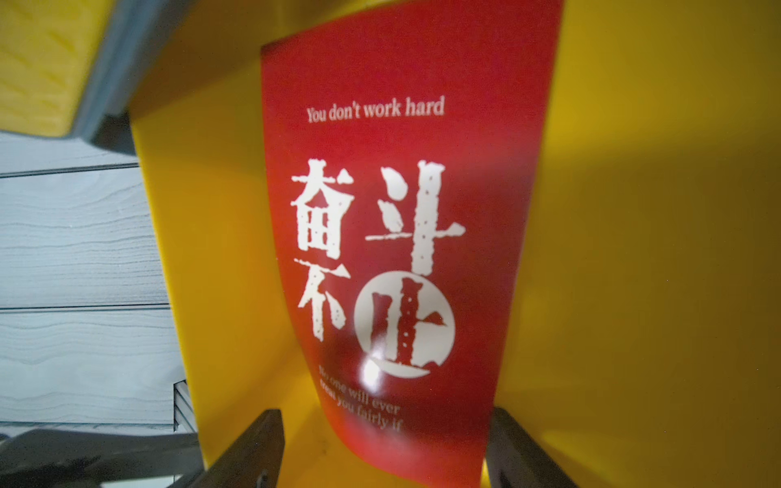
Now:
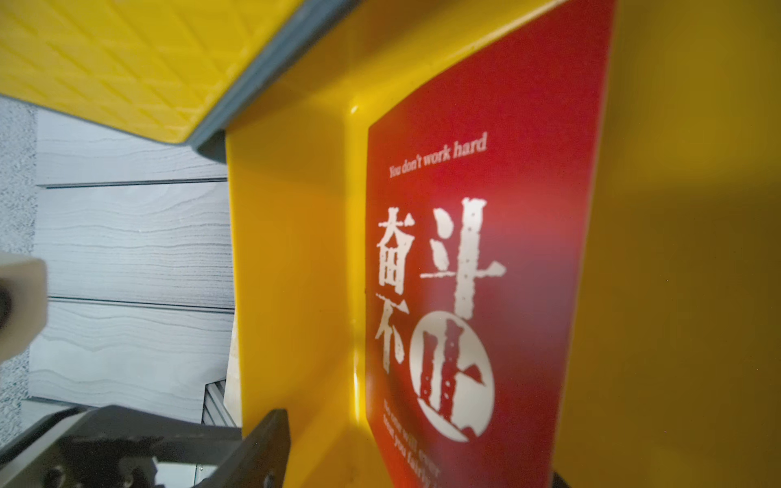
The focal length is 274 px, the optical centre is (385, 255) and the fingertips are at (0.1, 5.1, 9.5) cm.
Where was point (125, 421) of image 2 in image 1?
[52, 445]
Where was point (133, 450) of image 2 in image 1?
[65, 476]
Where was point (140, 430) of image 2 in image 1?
[70, 453]
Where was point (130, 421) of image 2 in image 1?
[58, 445]
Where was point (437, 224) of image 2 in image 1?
[386, 184]
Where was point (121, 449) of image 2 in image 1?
[50, 477]
